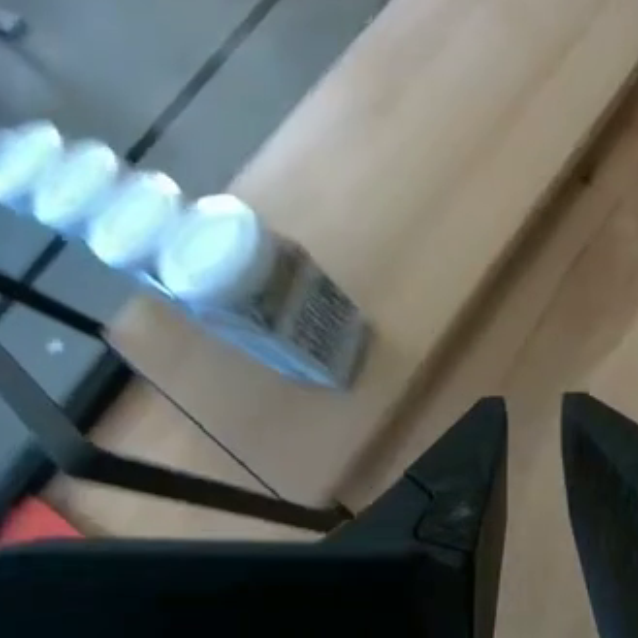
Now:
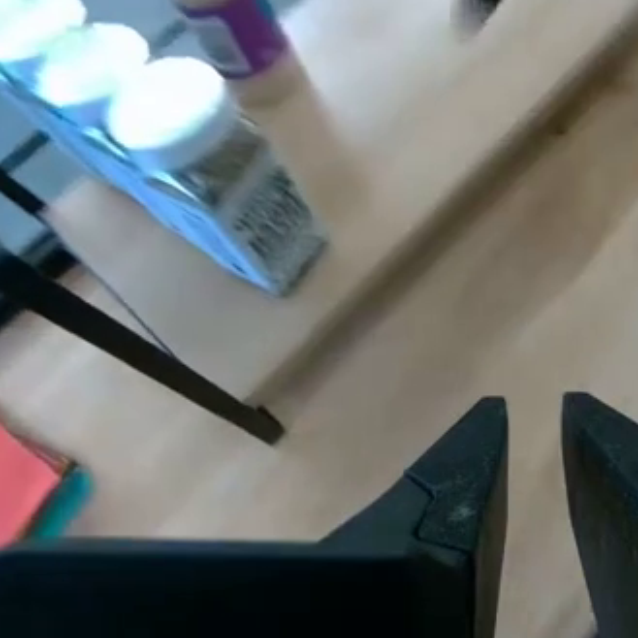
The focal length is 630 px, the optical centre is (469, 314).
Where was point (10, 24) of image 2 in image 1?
[55, 189]
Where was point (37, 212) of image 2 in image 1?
[95, 332]
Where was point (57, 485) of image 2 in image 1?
hidden
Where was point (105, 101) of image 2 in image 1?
[152, 256]
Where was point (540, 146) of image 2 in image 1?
[568, 198]
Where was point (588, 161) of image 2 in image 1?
[619, 208]
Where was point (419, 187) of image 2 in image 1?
[457, 266]
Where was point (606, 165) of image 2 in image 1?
out of view
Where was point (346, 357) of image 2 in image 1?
[408, 440]
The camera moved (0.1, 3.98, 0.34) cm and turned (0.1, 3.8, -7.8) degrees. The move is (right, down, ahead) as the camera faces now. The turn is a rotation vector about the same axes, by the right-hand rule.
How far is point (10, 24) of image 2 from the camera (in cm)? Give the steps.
Match in image 1: (55, 189)
Lens distortion: too large to triangulate
Estimated depth ≈ 26.8 cm
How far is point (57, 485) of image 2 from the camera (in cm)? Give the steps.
Match in image 1: hidden, so can't triangulate
Estimated depth ≈ 31.6 cm
